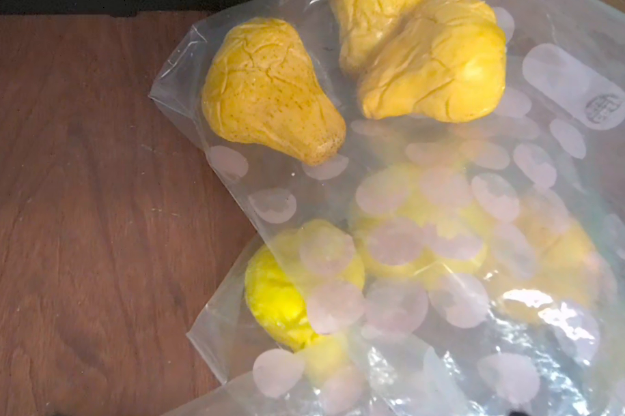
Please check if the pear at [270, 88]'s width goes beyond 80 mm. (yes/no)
No
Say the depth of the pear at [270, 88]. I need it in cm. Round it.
24
